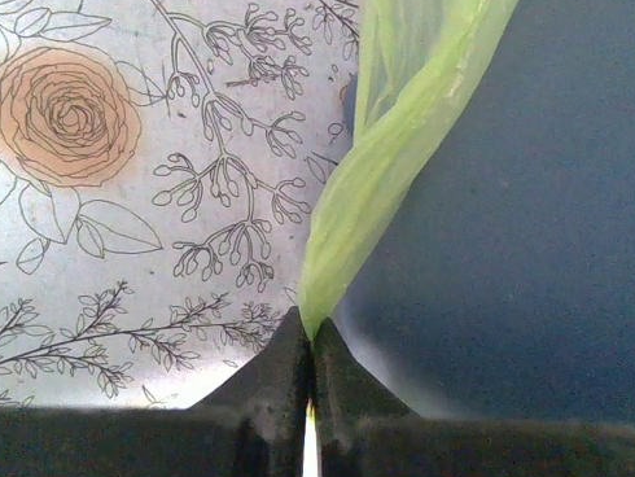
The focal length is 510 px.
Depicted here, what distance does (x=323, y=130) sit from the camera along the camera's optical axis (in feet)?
0.605

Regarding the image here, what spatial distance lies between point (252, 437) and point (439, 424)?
0.050 ft

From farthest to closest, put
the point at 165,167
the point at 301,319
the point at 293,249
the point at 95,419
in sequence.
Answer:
the point at 293,249
the point at 165,167
the point at 301,319
the point at 95,419

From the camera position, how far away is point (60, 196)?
0.143 metres

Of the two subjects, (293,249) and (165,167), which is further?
(293,249)

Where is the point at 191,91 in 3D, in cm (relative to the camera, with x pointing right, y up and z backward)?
(-4.0, 4.6, -16.1)

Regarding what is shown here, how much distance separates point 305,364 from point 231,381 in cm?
3.1

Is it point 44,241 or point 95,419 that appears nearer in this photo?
point 95,419

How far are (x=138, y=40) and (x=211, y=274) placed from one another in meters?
0.074

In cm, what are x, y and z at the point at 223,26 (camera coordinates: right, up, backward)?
(-3.0, 6.8, -16.5)

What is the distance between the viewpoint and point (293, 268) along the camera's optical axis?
0.181m

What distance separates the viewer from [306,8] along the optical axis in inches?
7.05

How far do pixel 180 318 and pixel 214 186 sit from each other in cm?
4.4

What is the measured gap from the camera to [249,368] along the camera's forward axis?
0.099 meters

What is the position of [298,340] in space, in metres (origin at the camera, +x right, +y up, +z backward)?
(-0.004, -0.024, -0.118)

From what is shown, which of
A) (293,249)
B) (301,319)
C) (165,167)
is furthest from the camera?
(293,249)

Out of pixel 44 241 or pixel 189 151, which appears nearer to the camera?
pixel 44 241

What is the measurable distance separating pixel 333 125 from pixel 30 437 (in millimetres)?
165

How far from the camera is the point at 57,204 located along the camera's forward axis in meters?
0.142

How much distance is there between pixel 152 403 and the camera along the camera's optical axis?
0.515 feet

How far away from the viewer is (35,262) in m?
0.140

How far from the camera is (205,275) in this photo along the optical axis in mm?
165

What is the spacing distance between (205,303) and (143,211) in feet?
0.117
